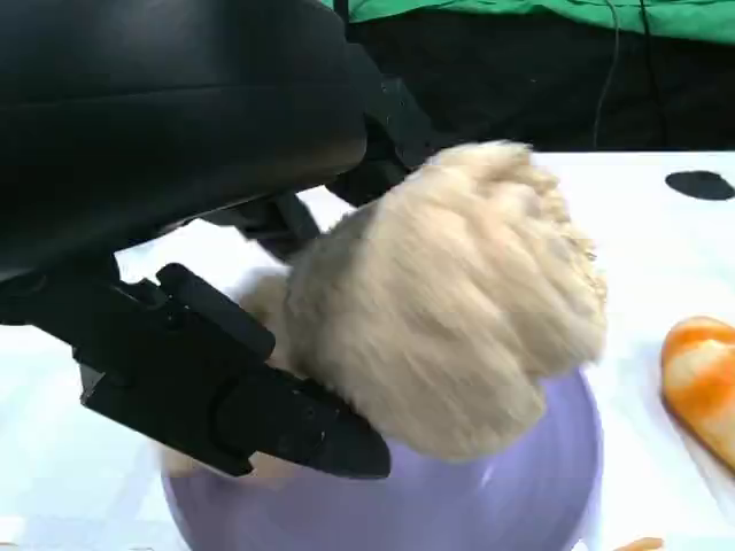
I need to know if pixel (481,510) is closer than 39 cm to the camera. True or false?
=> True
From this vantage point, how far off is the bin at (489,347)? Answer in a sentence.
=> I don't see any bin in this image.
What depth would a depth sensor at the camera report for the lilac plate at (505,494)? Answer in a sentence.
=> The lilac plate at (505,494) has a depth from the camera of 19.4 cm.
